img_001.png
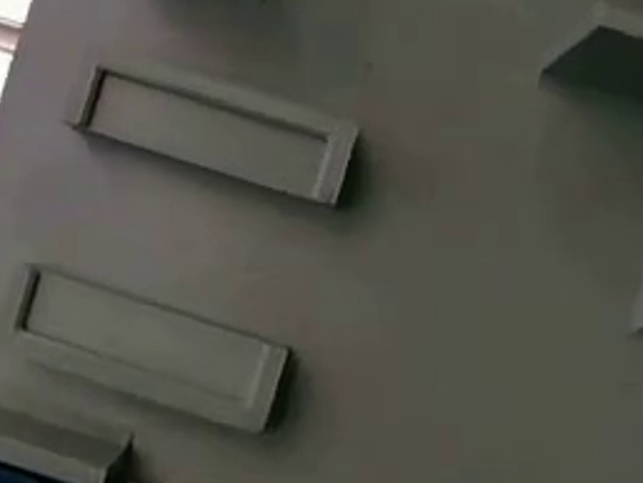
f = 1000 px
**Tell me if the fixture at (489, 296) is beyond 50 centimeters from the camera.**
no

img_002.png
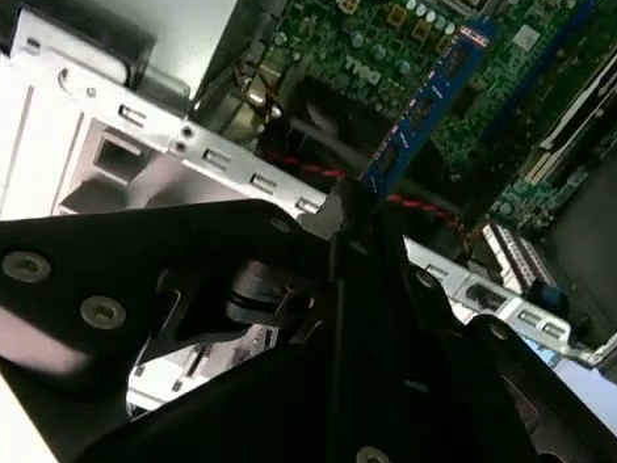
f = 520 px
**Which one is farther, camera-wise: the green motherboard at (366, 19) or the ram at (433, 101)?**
the green motherboard

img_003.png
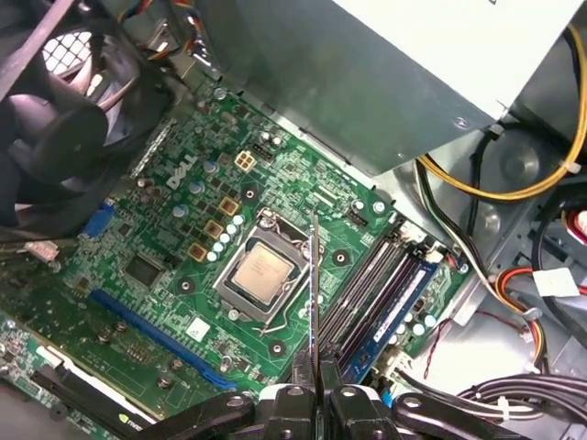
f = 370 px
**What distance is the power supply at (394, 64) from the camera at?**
11.5 centimeters

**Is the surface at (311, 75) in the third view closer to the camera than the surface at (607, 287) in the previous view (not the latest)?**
yes

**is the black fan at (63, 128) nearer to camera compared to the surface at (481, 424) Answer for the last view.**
no

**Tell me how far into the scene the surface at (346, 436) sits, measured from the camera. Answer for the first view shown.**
20.8 centimeters

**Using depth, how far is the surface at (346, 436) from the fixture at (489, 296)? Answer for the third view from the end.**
4.2 centimeters

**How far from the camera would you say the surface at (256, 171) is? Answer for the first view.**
20.0 centimeters

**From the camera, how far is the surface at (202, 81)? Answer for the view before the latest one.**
22.4 centimeters

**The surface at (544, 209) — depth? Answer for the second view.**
38.8 centimeters

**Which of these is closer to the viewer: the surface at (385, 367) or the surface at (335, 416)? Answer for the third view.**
the surface at (335, 416)

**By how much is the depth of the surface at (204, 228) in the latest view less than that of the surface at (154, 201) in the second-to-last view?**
18.0 centimeters

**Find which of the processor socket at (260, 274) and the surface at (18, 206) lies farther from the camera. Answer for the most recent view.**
the processor socket at (260, 274)

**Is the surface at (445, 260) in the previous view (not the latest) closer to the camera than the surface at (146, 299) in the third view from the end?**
no

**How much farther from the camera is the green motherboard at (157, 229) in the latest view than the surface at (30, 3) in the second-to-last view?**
3.8 centimeters

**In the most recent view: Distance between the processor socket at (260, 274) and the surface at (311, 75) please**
13.0 centimeters

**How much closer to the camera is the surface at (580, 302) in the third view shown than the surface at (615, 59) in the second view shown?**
9.7 centimeters

